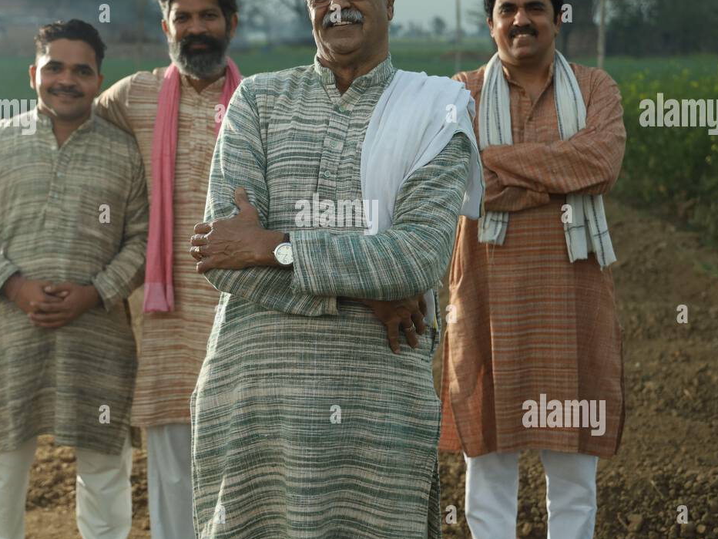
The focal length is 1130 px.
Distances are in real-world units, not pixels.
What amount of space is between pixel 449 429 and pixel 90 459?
48.5 inches

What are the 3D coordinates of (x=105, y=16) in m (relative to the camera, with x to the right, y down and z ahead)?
(-1.00, -1.00, 4.43)

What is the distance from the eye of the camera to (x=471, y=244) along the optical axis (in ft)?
12.1

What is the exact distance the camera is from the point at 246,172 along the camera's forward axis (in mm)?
2706

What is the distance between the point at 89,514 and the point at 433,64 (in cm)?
2475

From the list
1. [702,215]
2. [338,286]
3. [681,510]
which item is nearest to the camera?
[338,286]

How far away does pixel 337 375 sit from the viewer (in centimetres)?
265

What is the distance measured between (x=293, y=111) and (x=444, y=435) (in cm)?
137

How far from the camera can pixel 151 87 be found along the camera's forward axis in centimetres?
385

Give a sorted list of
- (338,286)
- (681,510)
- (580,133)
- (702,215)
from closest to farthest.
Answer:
(338,286)
(580,133)
(681,510)
(702,215)

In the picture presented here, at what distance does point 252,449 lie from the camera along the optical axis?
8.78 feet

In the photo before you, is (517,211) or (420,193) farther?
(517,211)

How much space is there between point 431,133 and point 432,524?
0.98 m

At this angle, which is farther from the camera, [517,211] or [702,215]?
[702,215]

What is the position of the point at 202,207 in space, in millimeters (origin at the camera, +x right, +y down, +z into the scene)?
(-516, -203, 3701)

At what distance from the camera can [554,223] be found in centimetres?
358

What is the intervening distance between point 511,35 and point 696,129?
22.6ft

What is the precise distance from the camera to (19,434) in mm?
3695

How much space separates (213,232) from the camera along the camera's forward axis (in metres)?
2.64

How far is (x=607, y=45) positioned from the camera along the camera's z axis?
1207 inches

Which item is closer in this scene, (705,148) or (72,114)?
(72,114)

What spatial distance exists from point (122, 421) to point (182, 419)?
0.86 feet

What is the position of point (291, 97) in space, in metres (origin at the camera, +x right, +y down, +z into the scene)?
(-0.17, -0.42, 2.78)
